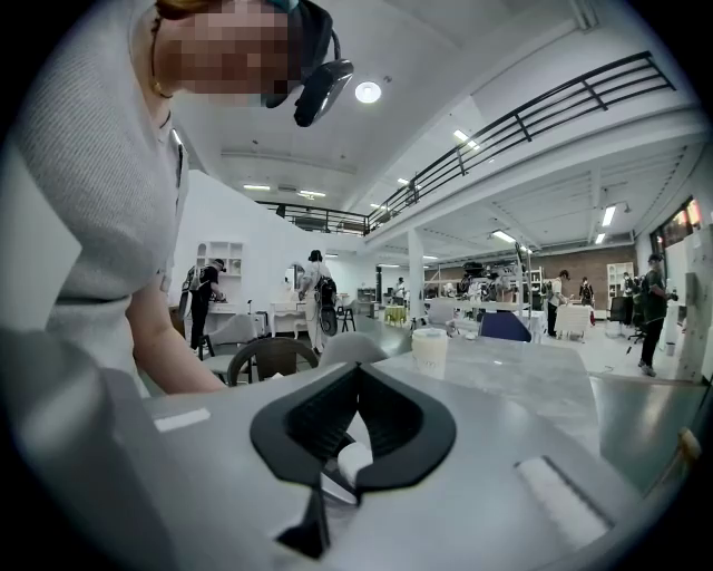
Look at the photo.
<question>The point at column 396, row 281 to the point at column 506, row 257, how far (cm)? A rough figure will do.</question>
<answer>About 427 cm.</answer>
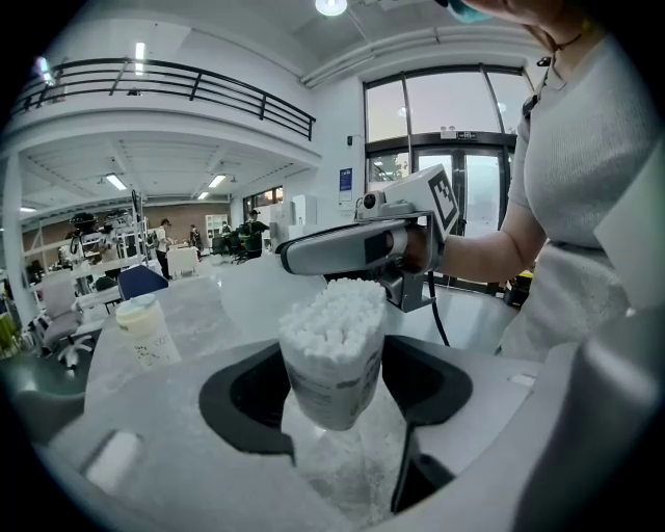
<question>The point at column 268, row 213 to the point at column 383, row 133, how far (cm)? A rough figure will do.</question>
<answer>About 338 cm.</answer>
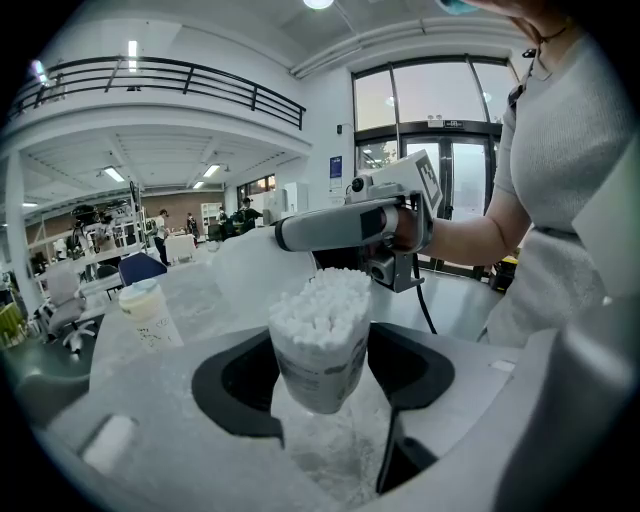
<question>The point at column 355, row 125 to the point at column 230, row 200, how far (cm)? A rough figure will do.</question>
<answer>About 468 cm.</answer>
